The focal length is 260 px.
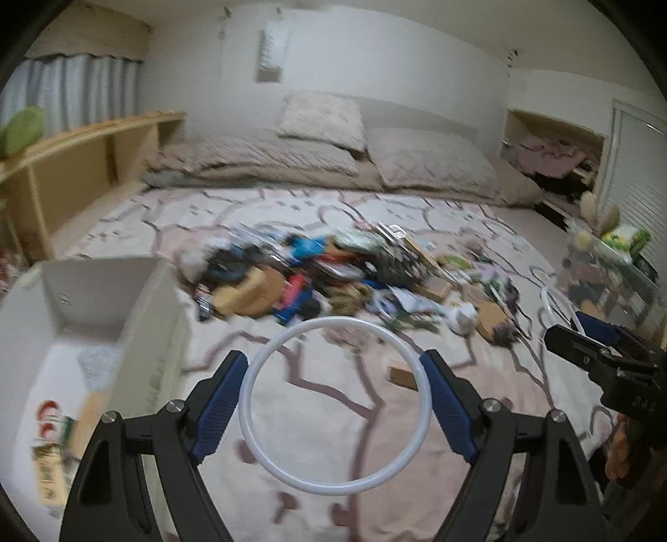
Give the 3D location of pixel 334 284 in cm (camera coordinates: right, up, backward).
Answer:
(0.6, 0.2, -42.8)

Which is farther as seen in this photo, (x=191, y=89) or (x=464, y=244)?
(x=191, y=89)

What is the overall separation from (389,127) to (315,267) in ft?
3.847

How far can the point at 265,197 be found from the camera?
30.62 inches

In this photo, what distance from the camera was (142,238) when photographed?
0.493 metres

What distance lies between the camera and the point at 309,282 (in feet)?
1.438

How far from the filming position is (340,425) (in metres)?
0.239

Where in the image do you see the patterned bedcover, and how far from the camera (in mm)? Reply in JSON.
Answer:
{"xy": [317, 416], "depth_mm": 246}

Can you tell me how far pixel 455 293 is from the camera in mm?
455

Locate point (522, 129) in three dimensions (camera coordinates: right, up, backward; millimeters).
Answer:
(1332, 1084, -1138)

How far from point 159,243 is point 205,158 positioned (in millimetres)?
468

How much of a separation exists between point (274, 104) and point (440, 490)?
58.01 inches

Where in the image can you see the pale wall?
(375, 53)

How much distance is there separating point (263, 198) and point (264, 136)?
354 mm

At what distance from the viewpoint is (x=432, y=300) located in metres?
0.432

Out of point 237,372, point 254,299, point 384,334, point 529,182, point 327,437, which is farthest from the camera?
point 529,182

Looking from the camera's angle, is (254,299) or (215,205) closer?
(254,299)

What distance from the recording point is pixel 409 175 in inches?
37.40

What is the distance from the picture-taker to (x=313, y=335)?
1.141ft
